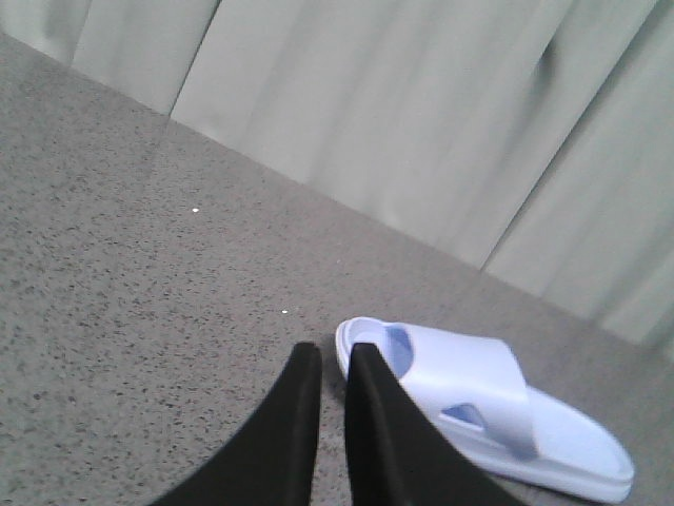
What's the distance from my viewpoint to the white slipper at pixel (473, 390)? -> 13.0 in
